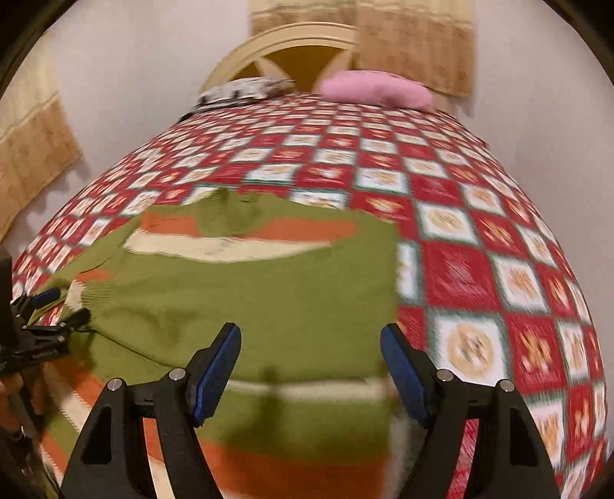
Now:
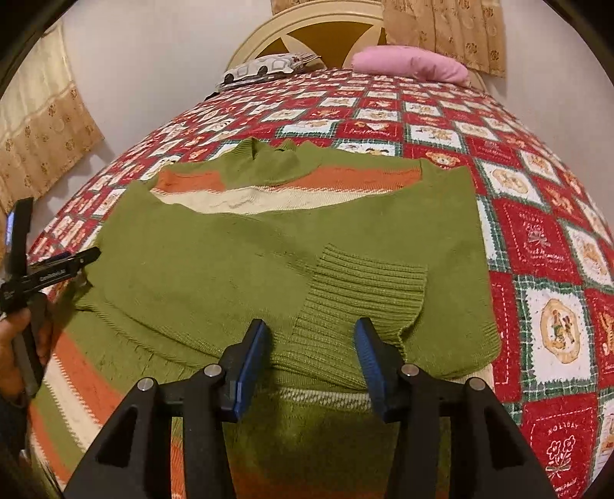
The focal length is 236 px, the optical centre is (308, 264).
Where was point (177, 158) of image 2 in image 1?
[156, 195]
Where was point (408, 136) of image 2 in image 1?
[356, 182]
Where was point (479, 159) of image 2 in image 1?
[418, 200]
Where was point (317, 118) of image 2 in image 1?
[281, 161]
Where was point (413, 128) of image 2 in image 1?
[363, 171]
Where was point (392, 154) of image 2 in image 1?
[338, 203]
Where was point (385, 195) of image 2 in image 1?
[323, 247]
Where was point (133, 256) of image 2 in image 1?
[130, 292]
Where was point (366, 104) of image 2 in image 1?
[327, 143]
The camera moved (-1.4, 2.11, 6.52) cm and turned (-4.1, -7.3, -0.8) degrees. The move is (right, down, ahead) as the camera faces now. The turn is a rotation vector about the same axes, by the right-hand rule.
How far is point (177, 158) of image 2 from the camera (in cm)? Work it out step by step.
Same point in image 1: (156, 195)
Lens distortion: too large to triangulate
Depth by eye ≈ 36.3 cm
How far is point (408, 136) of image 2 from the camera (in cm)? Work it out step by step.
Same point in image 1: (356, 182)
Lens distortion: too large to triangulate
Depth by eye ≈ 26.3 cm
